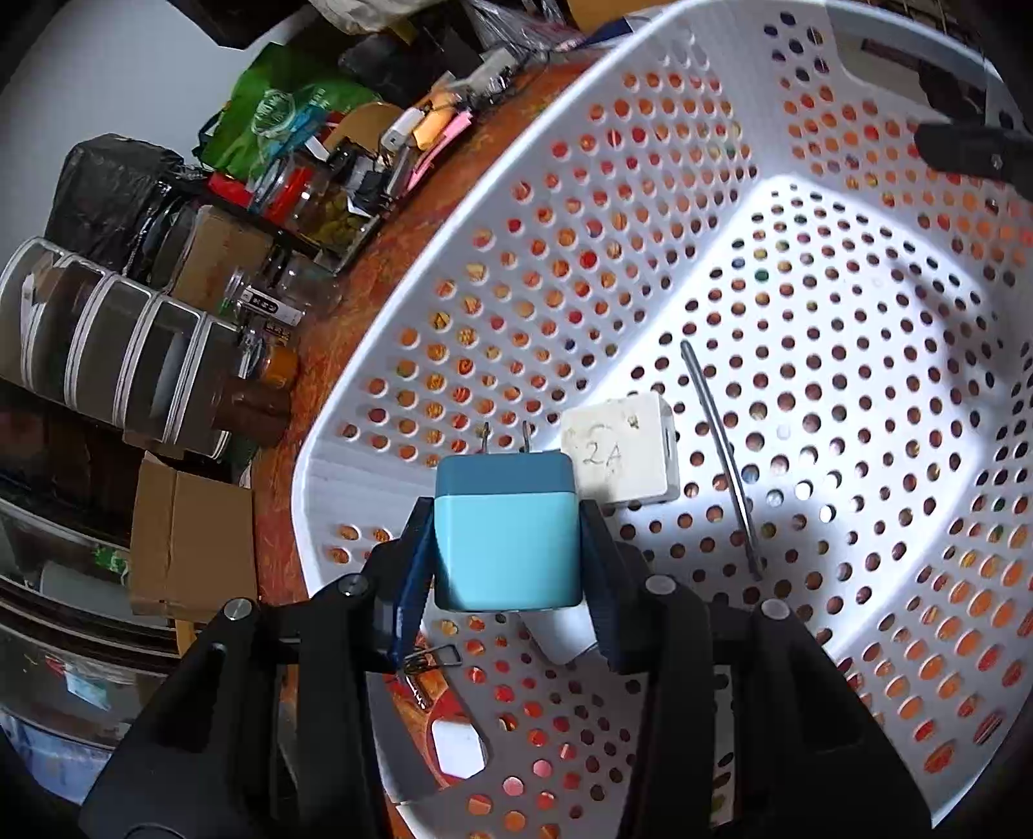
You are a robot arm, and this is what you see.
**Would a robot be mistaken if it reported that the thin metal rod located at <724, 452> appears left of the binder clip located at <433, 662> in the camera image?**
yes

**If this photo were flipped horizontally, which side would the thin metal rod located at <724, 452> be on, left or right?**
left

